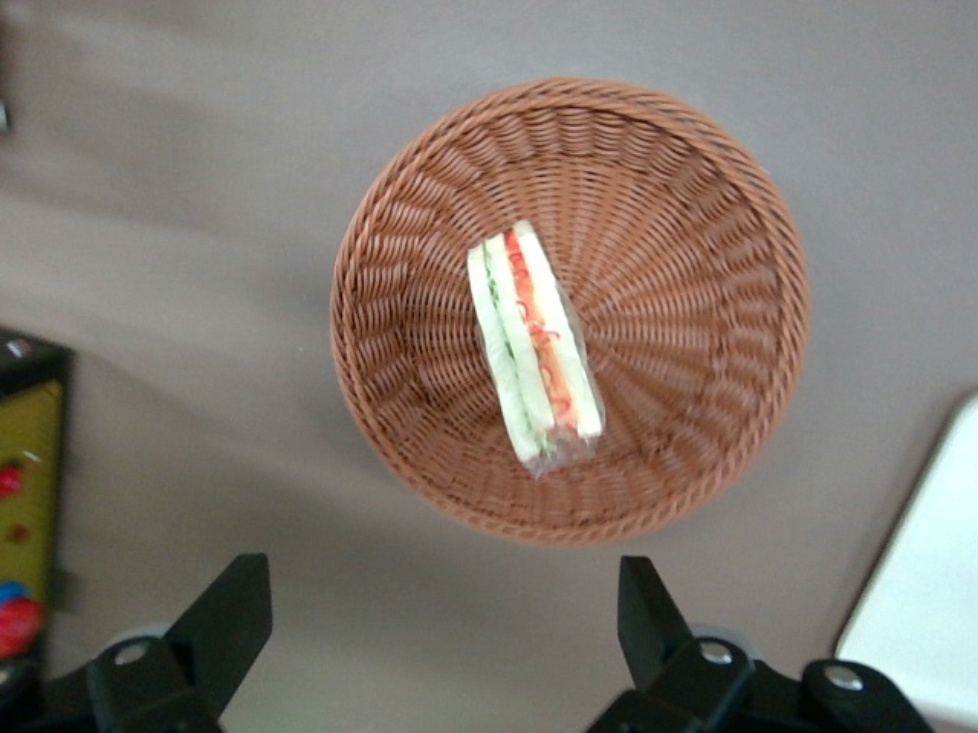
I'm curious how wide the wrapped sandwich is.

0.052 meters

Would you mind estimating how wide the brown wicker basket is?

0.287 meters

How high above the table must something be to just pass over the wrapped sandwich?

0.128 meters

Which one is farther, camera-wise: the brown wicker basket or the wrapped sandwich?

the brown wicker basket

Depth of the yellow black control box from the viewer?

0.416 meters

